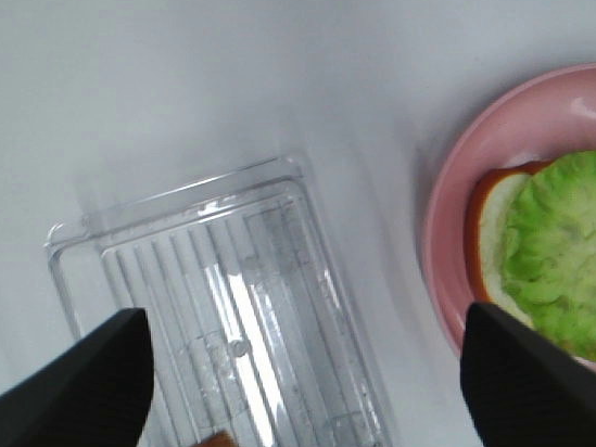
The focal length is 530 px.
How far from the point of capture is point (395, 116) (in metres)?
0.32

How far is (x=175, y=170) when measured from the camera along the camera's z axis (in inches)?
12.34

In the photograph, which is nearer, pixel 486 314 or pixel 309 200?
pixel 486 314

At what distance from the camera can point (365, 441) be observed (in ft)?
1.05

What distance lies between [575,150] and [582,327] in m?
0.10

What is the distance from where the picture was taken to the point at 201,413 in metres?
0.32

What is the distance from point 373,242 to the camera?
1.039ft

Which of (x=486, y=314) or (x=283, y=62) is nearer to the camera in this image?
(x=486, y=314)

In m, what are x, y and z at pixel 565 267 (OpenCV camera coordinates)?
(0.143, 0.023, 0.288)

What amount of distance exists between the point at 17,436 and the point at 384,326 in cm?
26.3

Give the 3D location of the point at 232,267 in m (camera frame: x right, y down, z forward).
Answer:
(-0.038, 0.026, 0.315)

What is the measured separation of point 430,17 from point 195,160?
0.532ft

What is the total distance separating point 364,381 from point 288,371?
0.04 metres

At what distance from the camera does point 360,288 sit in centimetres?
31.7

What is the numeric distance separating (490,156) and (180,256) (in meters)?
0.19

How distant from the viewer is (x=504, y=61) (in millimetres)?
315

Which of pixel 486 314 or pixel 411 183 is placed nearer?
pixel 486 314

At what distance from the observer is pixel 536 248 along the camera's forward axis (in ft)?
0.94

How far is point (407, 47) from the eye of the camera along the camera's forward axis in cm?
31.4

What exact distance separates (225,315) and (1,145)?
0.529 feet

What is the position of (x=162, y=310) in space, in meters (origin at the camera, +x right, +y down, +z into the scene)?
(-0.079, 0.051, 0.315)
